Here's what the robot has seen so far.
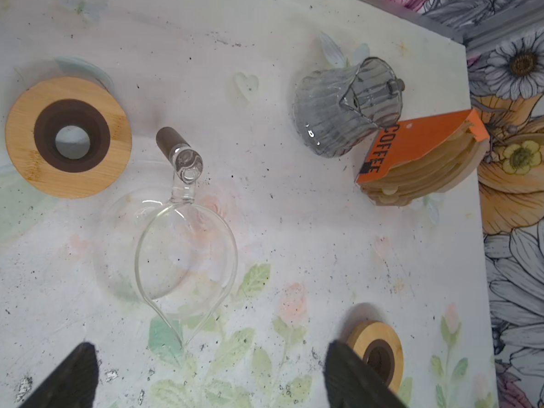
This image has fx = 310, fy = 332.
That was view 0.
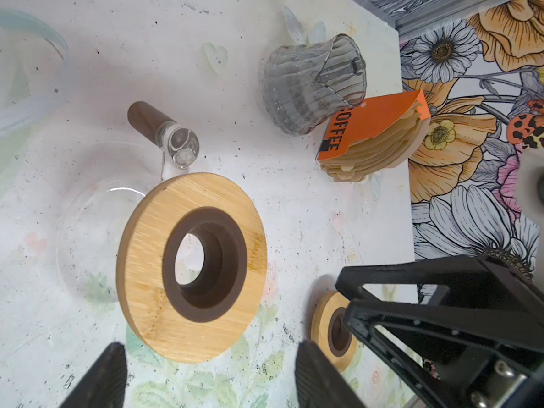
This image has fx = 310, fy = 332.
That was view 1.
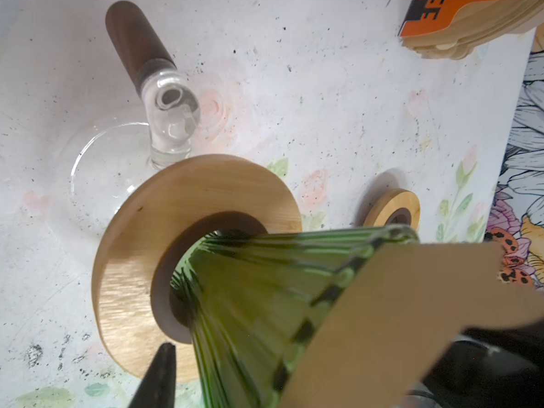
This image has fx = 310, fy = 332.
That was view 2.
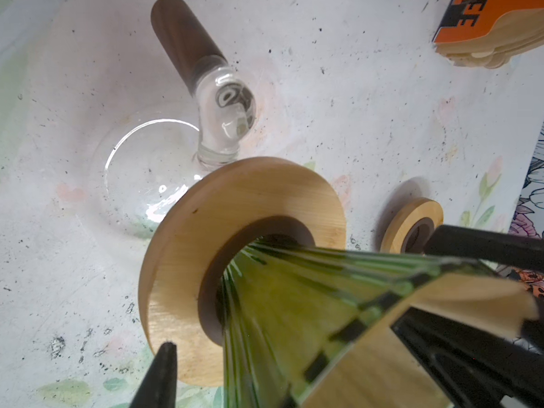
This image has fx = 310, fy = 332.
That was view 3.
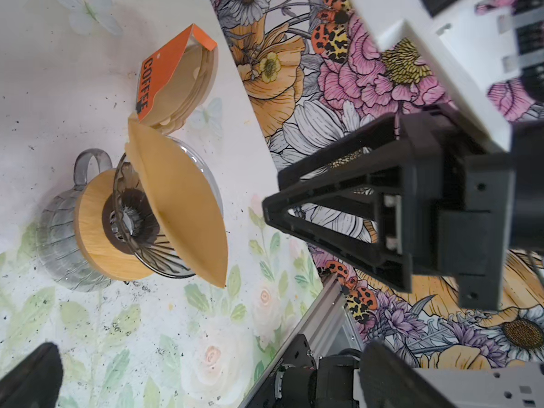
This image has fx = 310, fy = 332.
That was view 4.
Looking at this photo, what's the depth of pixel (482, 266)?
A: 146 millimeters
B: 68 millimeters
A
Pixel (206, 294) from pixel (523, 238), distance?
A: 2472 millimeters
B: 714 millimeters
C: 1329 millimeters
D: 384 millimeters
D
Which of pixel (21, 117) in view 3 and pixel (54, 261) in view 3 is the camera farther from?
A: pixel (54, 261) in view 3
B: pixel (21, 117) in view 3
A
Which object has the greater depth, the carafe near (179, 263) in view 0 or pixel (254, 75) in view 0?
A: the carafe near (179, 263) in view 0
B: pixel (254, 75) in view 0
B
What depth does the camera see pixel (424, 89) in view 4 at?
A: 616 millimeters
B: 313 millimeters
A
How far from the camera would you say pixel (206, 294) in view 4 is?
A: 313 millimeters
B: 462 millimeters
B
